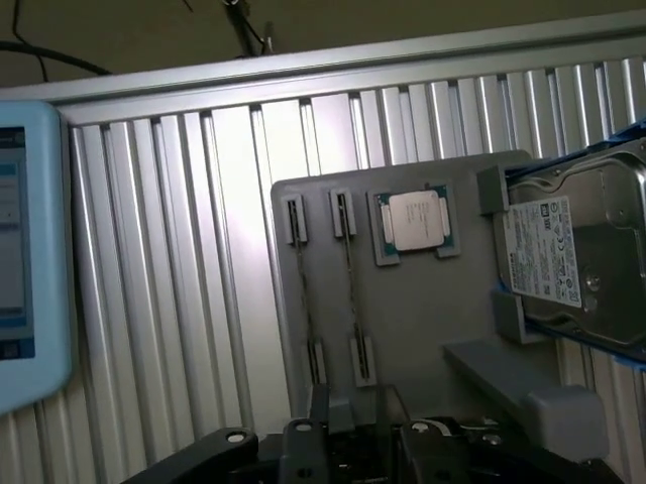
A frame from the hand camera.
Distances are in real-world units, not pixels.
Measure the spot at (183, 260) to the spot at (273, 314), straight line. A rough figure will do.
Roughly 8 cm.
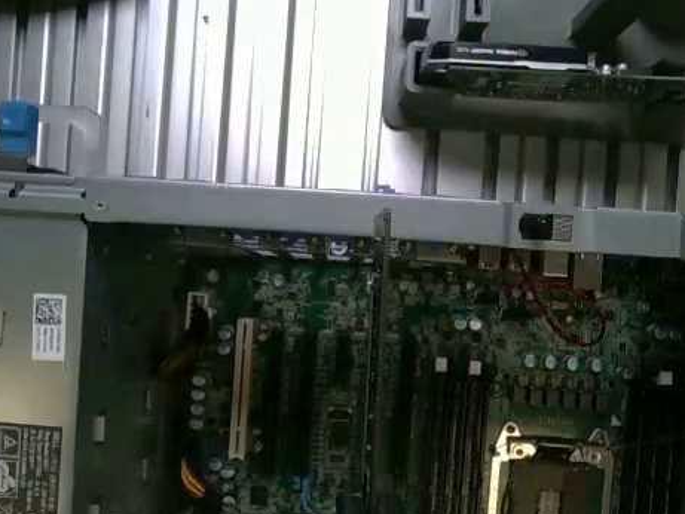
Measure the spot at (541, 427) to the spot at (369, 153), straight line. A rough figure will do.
Roughly 21 cm.
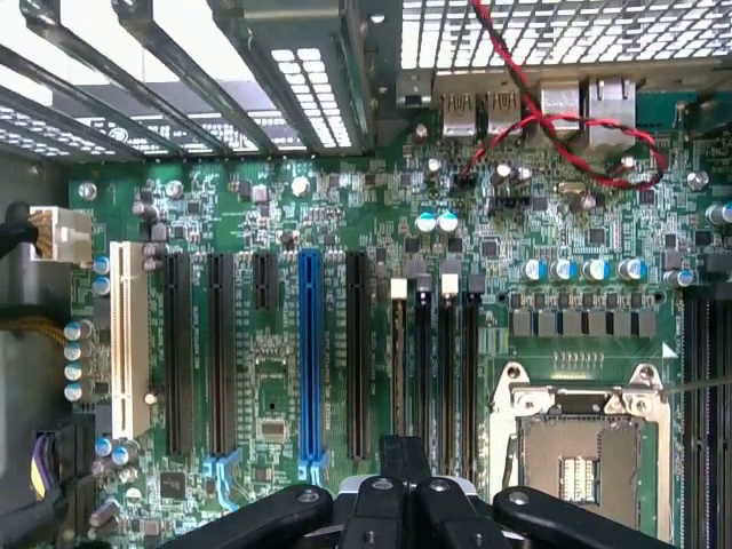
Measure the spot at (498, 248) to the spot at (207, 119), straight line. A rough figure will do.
Roughly 13 cm.
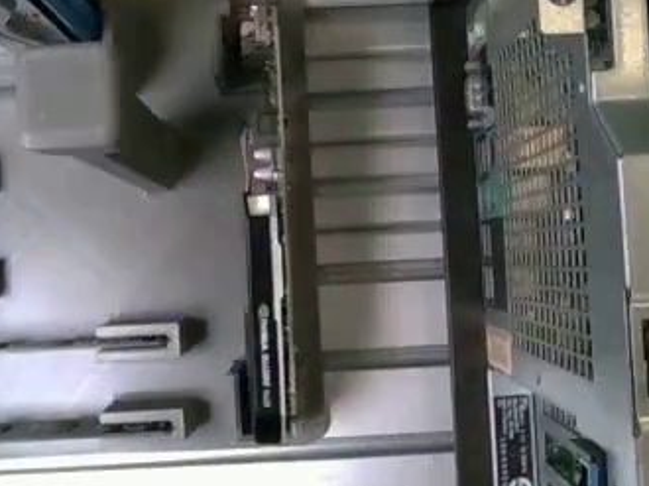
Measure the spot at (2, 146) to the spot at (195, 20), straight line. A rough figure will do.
Roughly 10 cm.
